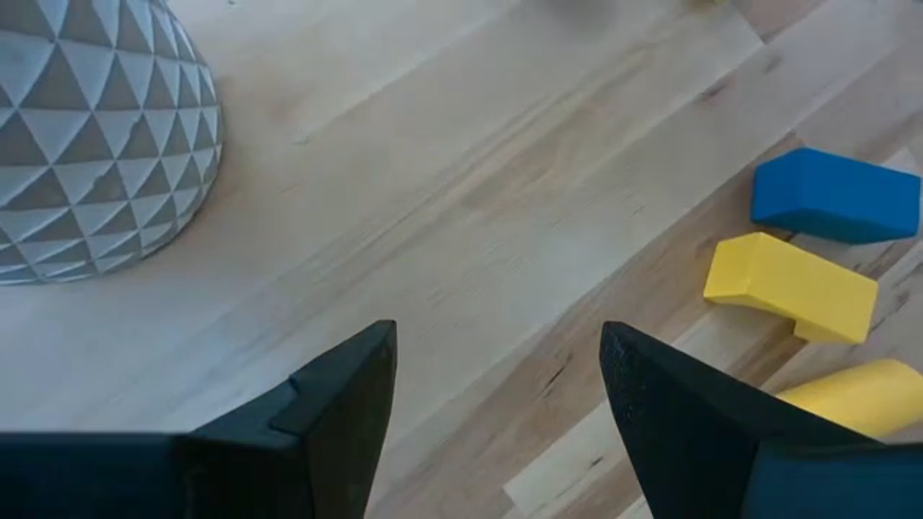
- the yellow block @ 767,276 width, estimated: 1.2 inches
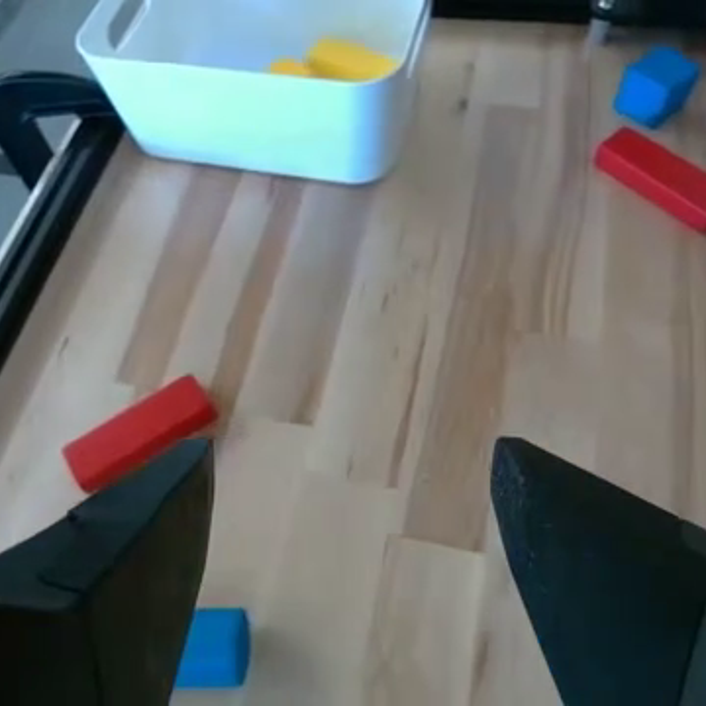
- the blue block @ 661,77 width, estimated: 1.6 inches
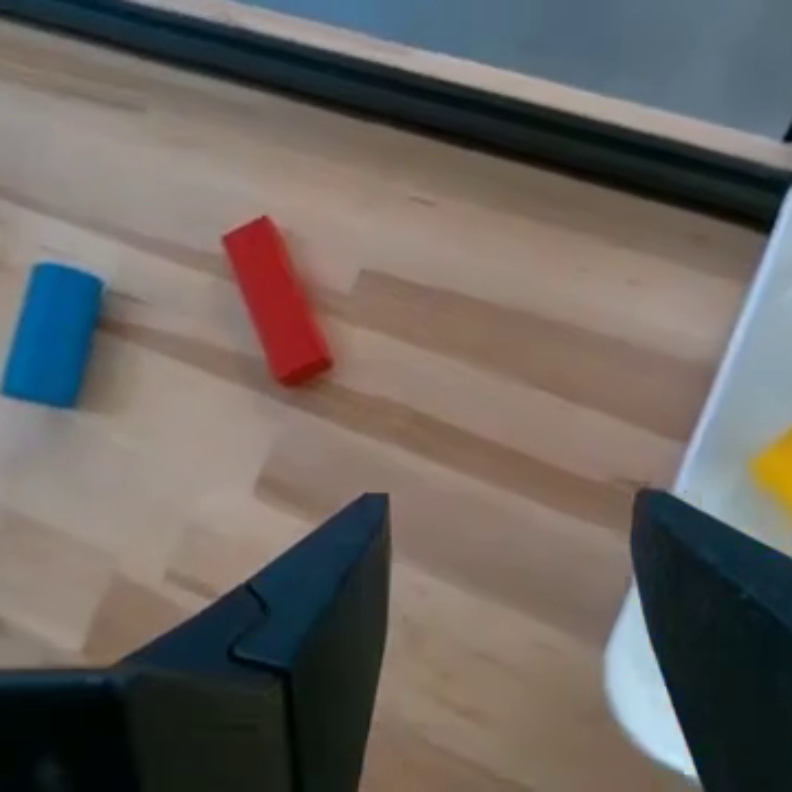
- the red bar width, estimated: 1.0 inches
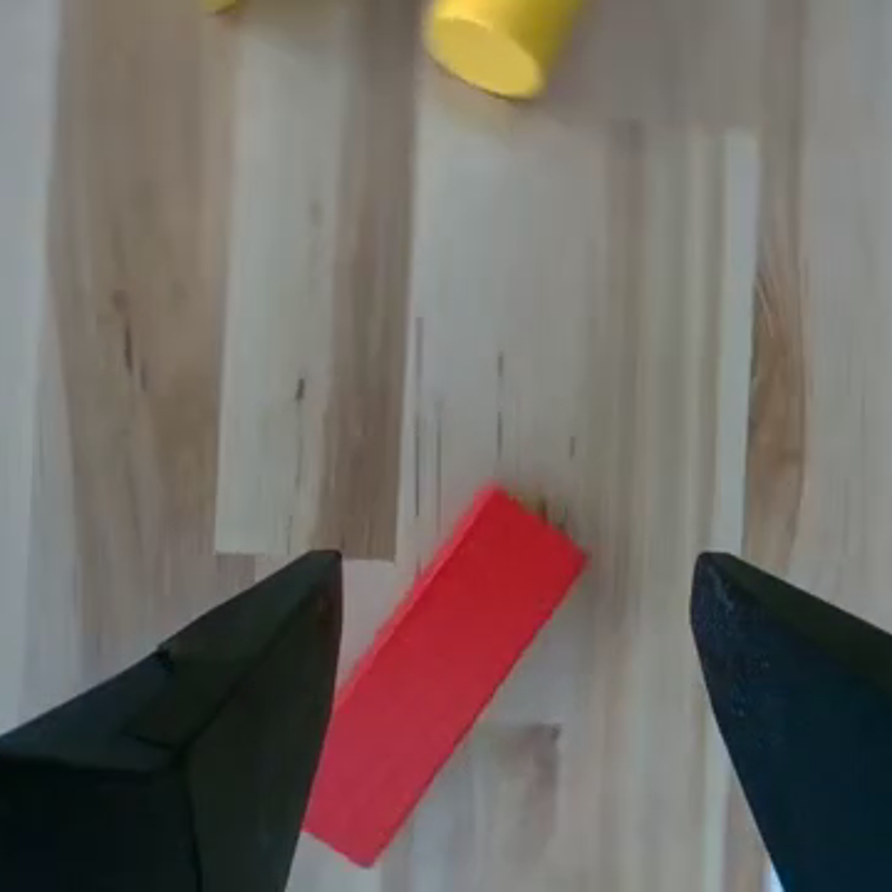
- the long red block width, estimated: 1.1 inches
